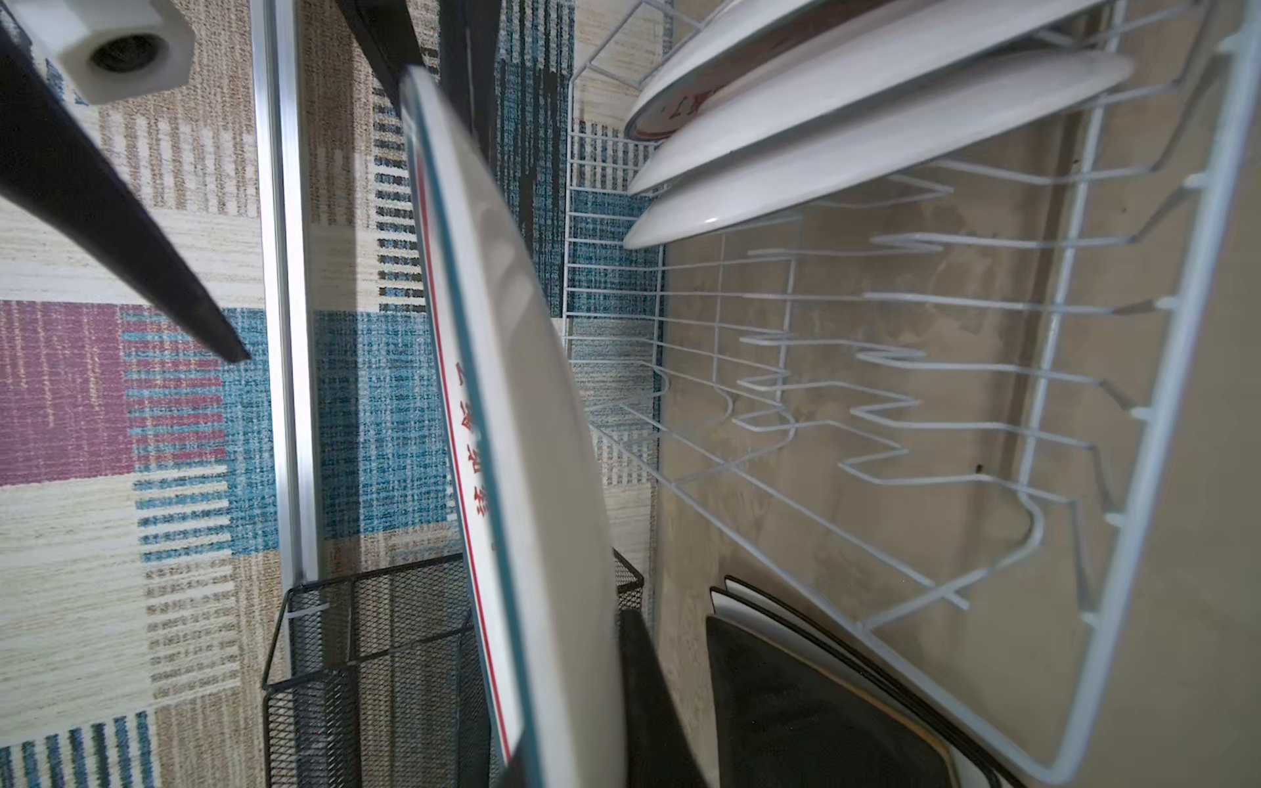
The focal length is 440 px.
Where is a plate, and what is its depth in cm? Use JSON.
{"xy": [1013, 88], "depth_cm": 11.9}
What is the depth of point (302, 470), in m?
0.39
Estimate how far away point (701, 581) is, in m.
0.47
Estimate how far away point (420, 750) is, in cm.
50.2
